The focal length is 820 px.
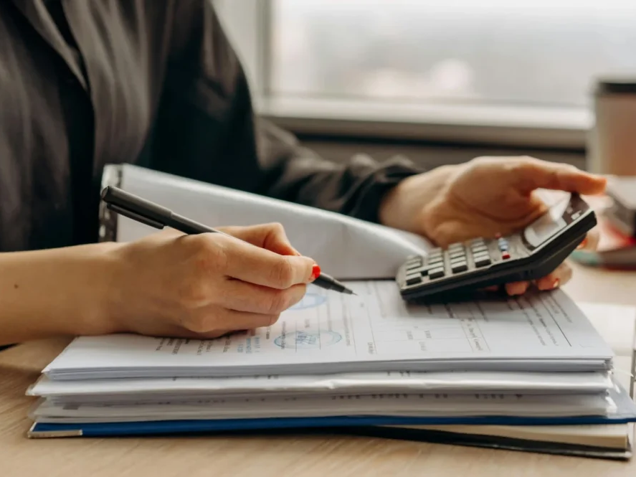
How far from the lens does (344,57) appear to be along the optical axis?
60.2 inches

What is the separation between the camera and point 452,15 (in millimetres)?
1455

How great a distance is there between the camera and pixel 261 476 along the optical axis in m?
0.45

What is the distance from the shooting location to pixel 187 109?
101 cm

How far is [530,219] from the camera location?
0.76 metres

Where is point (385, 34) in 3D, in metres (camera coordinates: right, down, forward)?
(0.12, -0.37, 1.49)

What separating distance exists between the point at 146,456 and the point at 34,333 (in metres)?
0.16

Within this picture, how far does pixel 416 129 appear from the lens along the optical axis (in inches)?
55.1

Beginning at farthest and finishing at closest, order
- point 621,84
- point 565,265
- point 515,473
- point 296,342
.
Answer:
point 621,84
point 565,265
point 296,342
point 515,473

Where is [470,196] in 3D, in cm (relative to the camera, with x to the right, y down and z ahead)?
(14, -4, 78)

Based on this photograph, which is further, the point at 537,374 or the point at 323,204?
the point at 323,204

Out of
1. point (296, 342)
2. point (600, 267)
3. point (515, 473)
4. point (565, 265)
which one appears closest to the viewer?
point (515, 473)

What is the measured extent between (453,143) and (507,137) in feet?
0.29

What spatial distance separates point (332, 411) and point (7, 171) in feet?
1.31

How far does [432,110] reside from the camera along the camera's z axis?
1.46m

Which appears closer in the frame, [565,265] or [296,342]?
[296,342]

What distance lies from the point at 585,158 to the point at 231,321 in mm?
942

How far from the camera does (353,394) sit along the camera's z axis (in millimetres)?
498

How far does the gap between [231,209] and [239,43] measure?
0.90 m

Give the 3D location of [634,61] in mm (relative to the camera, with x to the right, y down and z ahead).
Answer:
(532, -298, 1398)

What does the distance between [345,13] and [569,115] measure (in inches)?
17.2

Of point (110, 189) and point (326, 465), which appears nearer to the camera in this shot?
point (326, 465)

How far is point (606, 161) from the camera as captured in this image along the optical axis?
1.18 m
